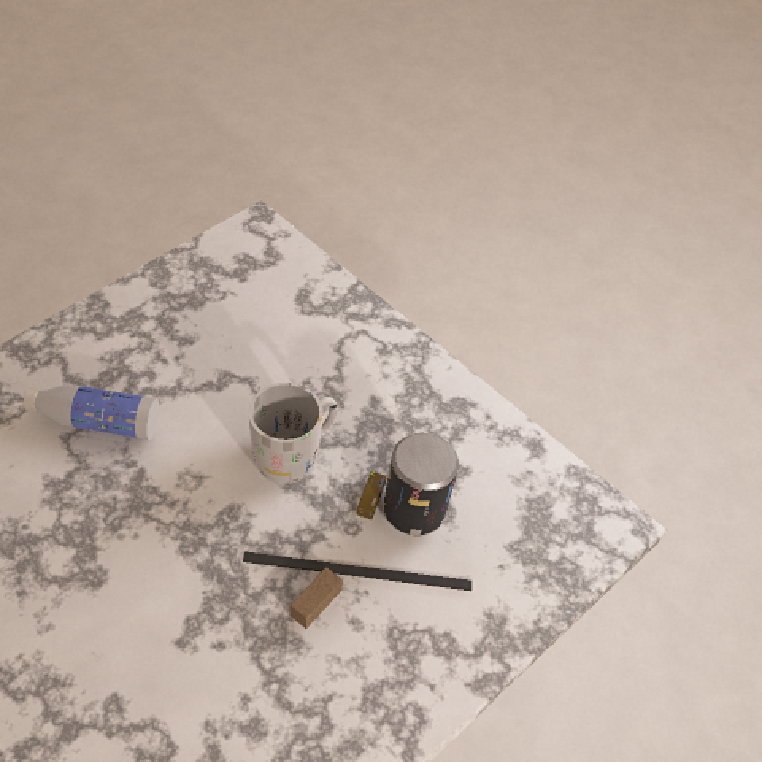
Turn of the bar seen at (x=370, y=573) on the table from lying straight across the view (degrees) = 4
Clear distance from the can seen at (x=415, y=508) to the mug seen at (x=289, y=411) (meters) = 0.09
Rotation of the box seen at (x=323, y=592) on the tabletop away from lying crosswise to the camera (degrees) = 52
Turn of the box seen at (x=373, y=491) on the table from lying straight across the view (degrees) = 73
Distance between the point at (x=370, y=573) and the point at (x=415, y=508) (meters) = 0.09
